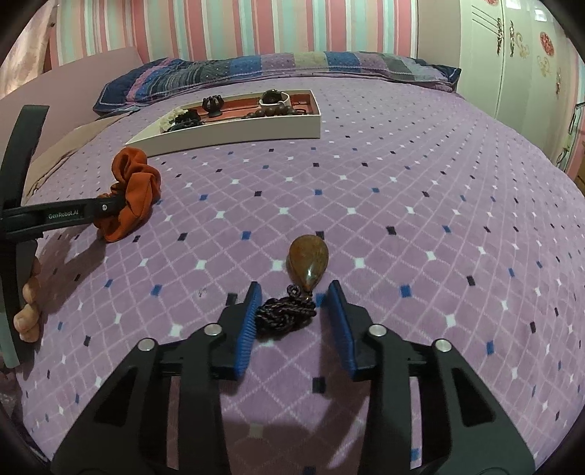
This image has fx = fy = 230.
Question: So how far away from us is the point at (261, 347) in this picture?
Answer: 10.5 centimetres

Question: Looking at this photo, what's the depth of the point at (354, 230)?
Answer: 16.2 centimetres

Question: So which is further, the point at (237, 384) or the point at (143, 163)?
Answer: the point at (143, 163)

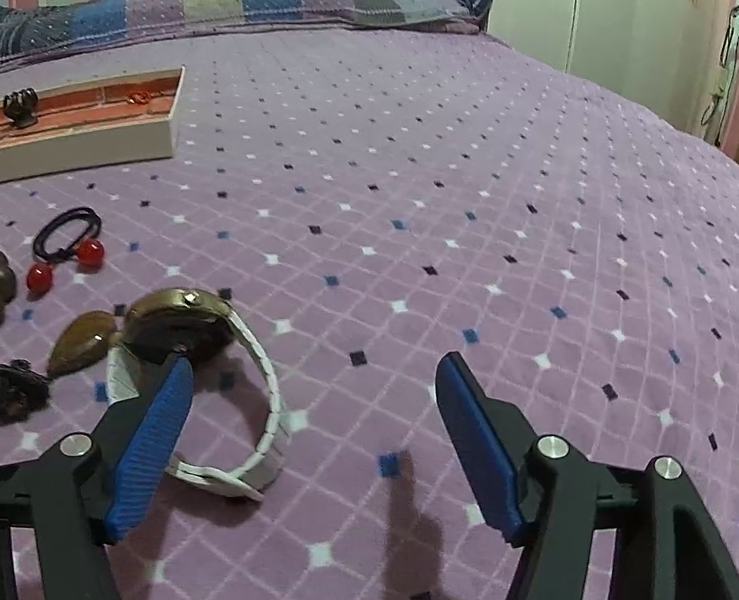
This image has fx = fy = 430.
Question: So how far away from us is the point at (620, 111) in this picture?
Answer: 63.5 centimetres

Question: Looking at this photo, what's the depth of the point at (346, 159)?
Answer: 34.5 centimetres

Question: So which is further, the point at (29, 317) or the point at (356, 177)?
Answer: the point at (356, 177)

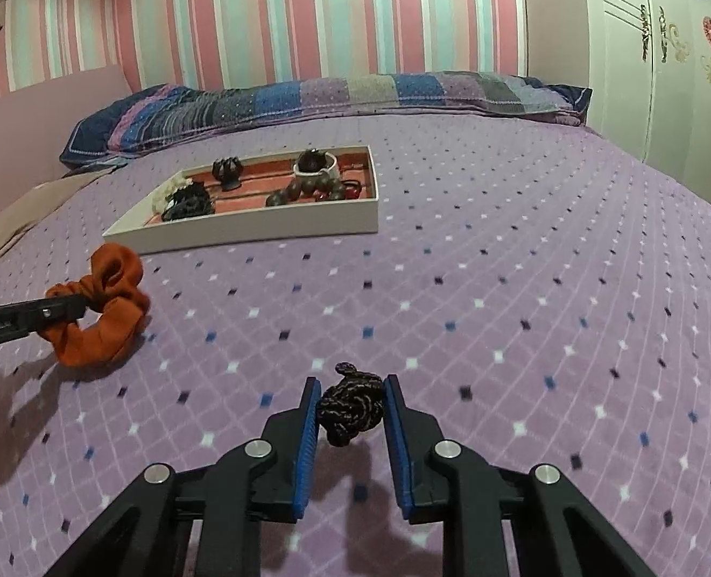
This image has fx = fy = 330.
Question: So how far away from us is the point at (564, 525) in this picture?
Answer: 4.2 centimetres

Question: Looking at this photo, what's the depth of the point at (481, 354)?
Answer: 18.7 centimetres

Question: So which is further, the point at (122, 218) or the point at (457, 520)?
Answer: the point at (122, 218)

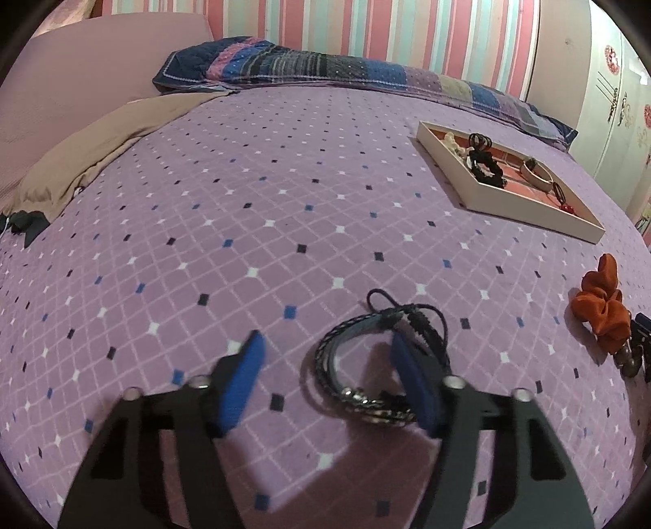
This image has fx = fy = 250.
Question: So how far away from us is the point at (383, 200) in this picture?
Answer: 23.0 centimetres

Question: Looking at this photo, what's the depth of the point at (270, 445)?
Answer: 8.9 centimetres

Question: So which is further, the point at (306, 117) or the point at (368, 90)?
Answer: the point at (368, 90)

